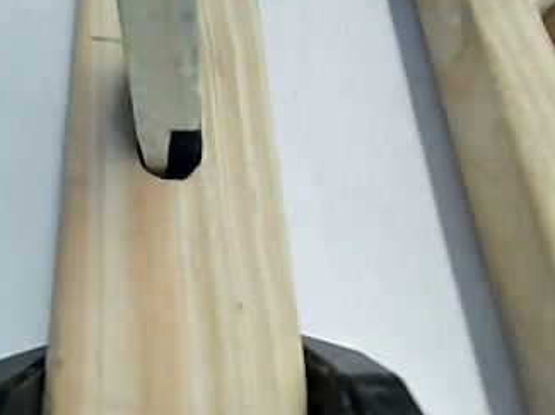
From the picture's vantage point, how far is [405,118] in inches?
5.81

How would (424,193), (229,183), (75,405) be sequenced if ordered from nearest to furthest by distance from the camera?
(75,405), (229,183), (424,193)

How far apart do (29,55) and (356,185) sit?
0.315ft

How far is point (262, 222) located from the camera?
0.093 m

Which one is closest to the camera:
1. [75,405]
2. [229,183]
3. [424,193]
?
[75,405]

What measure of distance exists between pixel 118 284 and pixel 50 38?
0.099 meters

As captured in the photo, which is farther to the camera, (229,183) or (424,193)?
(424,193)

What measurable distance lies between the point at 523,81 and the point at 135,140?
0.084 meters

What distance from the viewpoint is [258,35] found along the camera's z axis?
12.9 centimetres

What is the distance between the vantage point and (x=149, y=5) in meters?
0.066

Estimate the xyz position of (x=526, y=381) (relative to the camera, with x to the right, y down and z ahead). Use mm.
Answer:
(48, 34, 105)

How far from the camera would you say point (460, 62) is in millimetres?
141

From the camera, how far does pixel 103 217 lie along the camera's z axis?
0.087 meters

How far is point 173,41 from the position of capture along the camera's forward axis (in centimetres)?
7.2

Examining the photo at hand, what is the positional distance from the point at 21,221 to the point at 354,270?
78 millimetres

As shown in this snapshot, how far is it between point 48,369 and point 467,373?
8.2 cm

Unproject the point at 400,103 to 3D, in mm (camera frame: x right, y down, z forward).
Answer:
(31, -26, 150)

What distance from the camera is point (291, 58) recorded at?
15.6 cm

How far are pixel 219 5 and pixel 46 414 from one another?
0.328 feet

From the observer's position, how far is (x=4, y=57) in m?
0.144

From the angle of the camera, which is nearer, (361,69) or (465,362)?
(465,362)

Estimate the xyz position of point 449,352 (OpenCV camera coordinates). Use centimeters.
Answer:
(3.6, 3.1, 11.2)

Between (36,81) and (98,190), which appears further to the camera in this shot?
(36,81)
